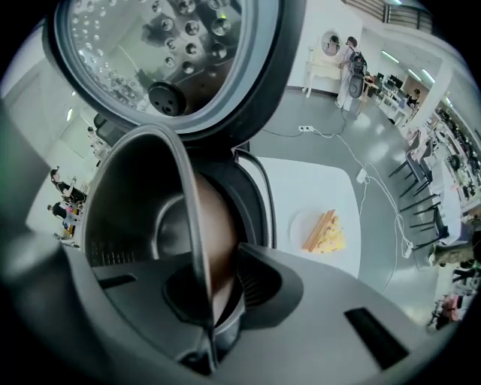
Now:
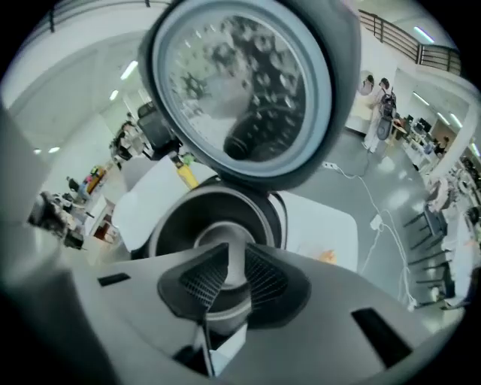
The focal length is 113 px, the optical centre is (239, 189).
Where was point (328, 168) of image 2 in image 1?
[305, 131]
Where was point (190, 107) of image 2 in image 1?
[104, 72]
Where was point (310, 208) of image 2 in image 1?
[295, 169]
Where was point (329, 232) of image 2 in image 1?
[323, 191]
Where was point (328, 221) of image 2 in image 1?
[320, 179]
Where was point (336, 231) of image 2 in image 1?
[330, 188]
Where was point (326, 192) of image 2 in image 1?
[307, 154]
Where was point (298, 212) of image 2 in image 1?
[283, 176]
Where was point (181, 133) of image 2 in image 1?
[106, 110]
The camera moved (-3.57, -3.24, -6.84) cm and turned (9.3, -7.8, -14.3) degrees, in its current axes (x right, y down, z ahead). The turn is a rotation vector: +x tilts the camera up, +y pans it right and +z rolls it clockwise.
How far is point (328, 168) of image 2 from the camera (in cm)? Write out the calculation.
Same point in image 1: (305, 131)
Lens distortion: too large to triangulate
Depth by eye: about 143.6 cm
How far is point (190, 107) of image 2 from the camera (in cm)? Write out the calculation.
Same point in image 1: (104, 72)
Lens distortion: too large to triangulate
Depth by eye: about 14.9 cm
